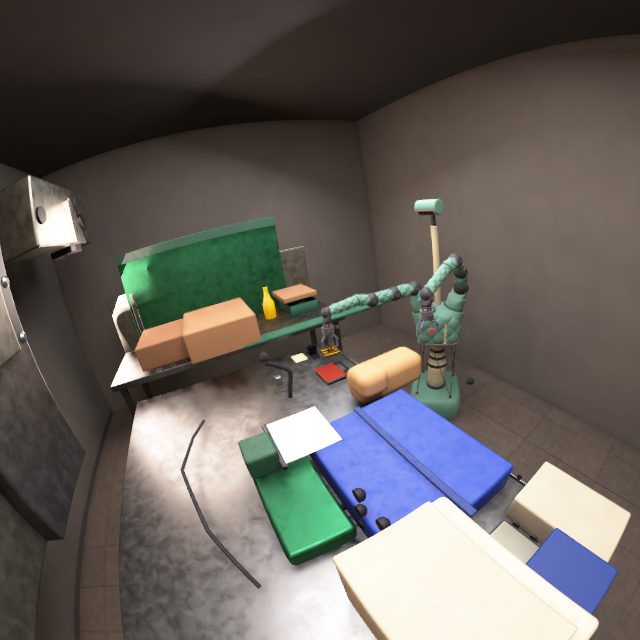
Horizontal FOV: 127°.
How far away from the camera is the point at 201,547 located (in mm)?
742

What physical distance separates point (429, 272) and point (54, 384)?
4052 millimetres

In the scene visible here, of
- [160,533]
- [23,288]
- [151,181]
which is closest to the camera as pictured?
[160,533]

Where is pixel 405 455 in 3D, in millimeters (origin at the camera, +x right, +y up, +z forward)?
(300, -476, 905)

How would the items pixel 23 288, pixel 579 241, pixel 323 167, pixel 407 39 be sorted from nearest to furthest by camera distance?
pixel 407 39, pixel 579 241, pixel 23 288, pixel 323 167

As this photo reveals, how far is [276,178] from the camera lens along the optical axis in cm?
308.4

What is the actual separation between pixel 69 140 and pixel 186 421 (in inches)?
103.07

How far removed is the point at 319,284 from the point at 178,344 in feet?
7.134

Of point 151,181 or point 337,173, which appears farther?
point 337,173

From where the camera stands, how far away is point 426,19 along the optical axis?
38.99 inches

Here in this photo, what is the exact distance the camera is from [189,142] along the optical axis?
2536 millimetres

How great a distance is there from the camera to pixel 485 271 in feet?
7.813

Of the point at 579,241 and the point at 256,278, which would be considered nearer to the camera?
the point at 579,241

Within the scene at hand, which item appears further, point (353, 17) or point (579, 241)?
point (579, 241)

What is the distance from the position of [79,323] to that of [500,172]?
4505 millimetres

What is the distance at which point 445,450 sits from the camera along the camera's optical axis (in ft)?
2.946

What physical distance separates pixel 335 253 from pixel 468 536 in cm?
351.3

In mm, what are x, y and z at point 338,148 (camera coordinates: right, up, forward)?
(240, 2227, 3283)

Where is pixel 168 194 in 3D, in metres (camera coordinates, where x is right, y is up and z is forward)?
(-1.641, 1.359, 2.621)

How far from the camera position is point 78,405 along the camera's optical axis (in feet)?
6.944

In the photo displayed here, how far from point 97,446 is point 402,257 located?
4.177 metres

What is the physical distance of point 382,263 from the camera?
3872 millimetres

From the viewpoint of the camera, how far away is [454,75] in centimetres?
176.7
